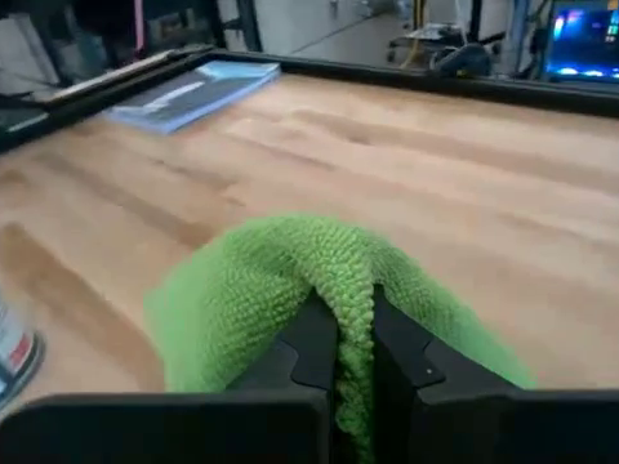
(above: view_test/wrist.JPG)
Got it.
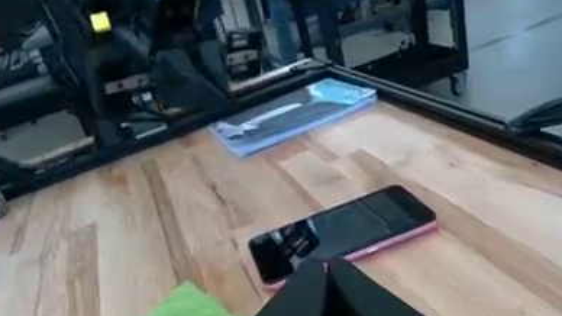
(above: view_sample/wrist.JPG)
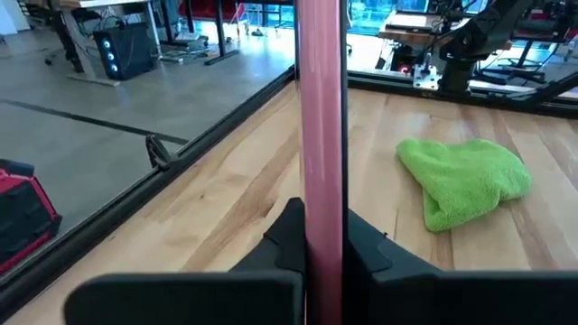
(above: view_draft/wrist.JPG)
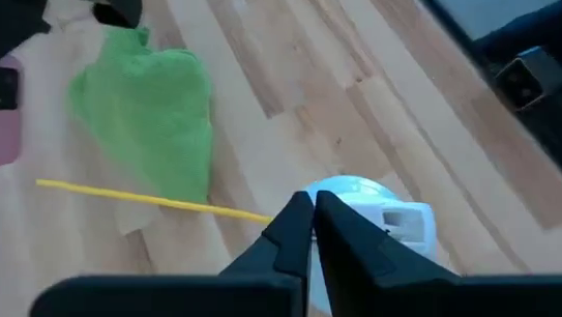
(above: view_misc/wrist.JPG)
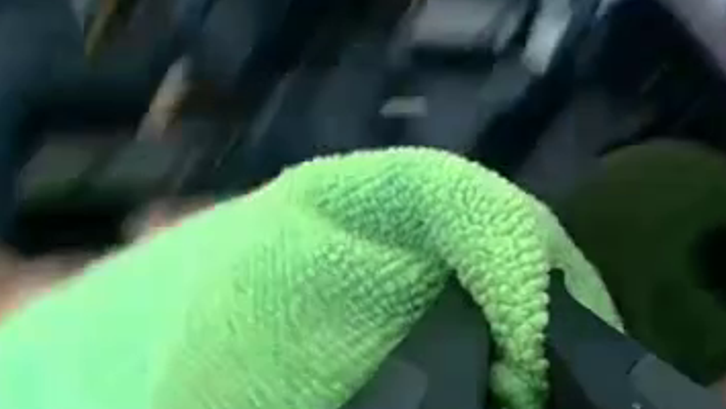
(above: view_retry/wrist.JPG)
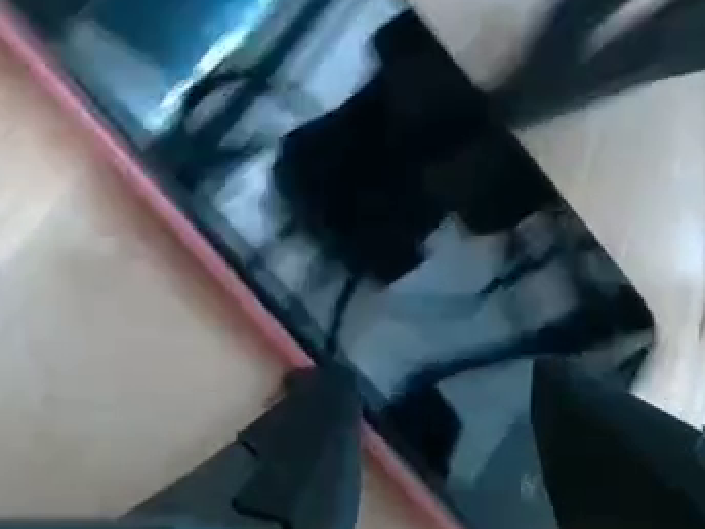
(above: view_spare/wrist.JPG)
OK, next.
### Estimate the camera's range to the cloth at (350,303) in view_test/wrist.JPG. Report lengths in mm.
The depth is 85 mm.

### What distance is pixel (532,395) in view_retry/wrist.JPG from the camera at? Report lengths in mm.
That's 77 mm.

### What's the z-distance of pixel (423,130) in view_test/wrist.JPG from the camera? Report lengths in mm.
About 418 mm from the camera.

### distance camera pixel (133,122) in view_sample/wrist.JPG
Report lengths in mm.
It's 769 mm away.

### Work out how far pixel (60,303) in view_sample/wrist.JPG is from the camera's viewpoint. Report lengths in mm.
The camera is 414 mm from pixel (60,303) in view_sample/wrist.JPG.

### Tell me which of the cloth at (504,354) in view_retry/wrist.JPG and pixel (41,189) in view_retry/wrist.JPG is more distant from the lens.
Pixel (41,189) in view_retry/wrist.JPG is more distant.

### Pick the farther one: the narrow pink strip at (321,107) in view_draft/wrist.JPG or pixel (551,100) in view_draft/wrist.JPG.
Probably pixel (551,100) in view_draft/wrist.JPG.

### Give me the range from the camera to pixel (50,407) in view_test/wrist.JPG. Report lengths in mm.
Close to 33 mm.

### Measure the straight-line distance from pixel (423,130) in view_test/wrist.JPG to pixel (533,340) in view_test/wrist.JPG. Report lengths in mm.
I'd say 252 mm.

